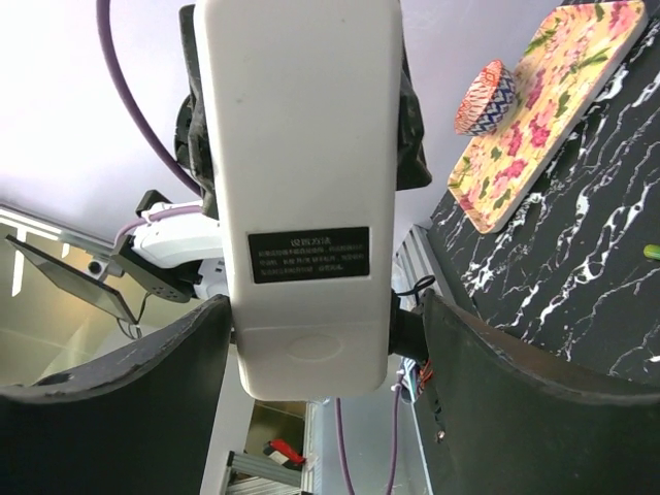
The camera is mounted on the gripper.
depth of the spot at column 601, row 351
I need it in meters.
0.331

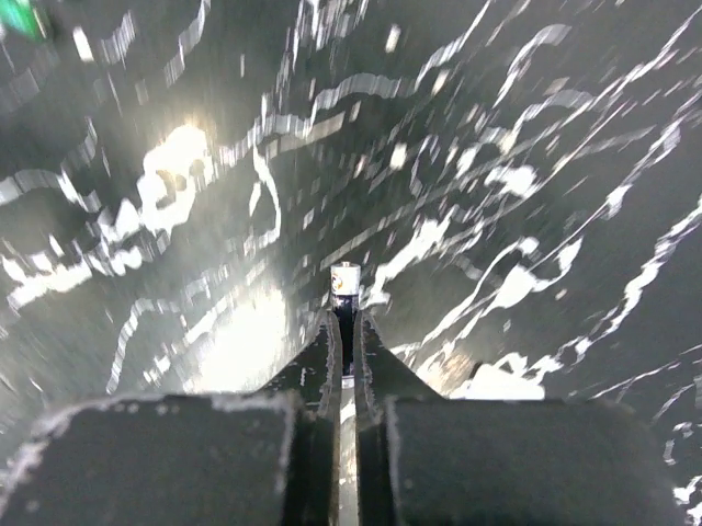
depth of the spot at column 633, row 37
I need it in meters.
0.187

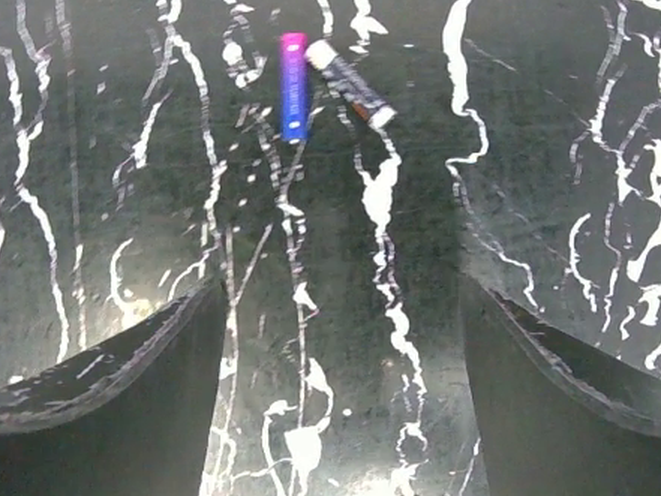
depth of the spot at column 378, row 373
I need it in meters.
0.244

